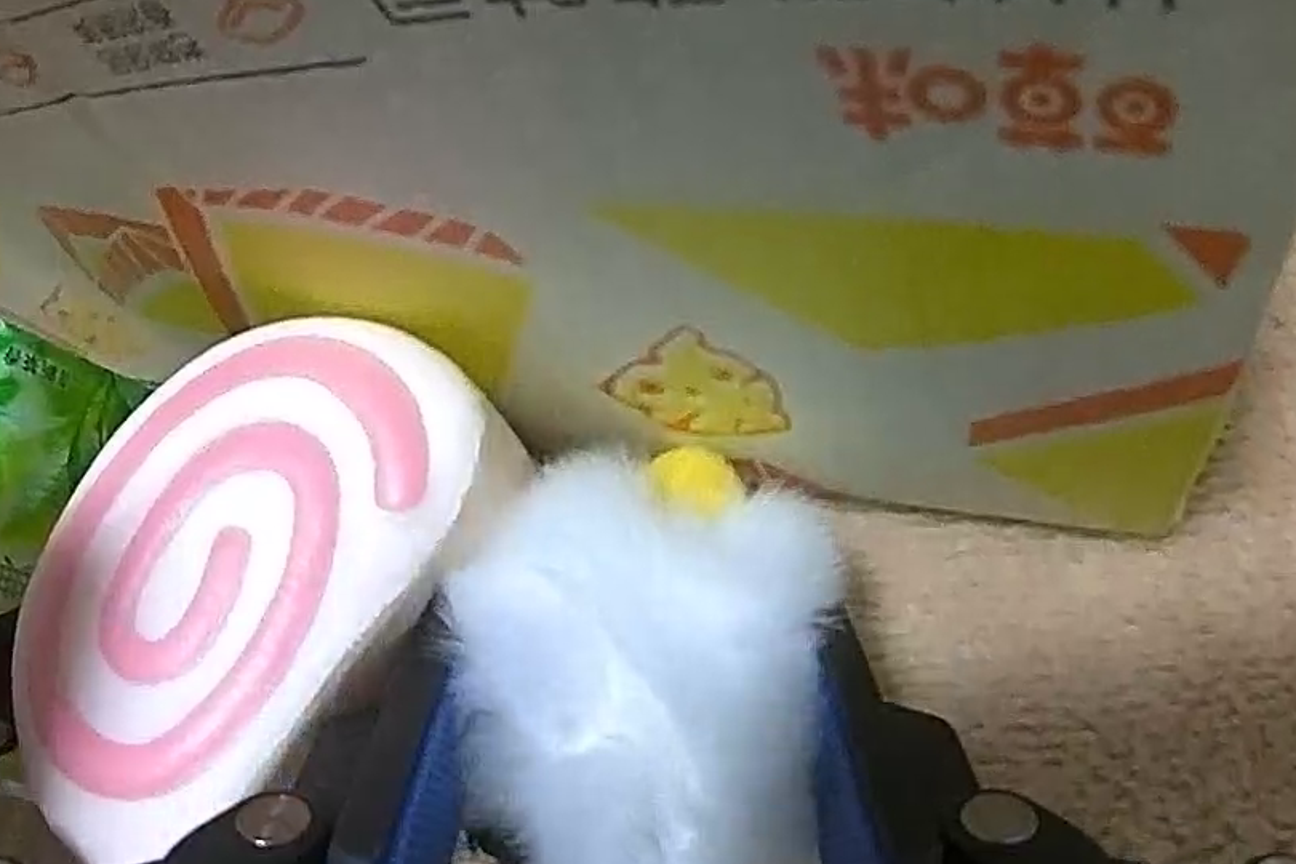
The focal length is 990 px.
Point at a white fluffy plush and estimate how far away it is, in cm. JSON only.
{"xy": [634, 645], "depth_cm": 9.5}
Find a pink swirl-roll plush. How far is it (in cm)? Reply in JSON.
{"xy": [279, 516], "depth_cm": 10.8}
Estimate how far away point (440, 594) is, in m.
0.11
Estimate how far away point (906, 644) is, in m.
0.13
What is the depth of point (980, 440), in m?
0.11
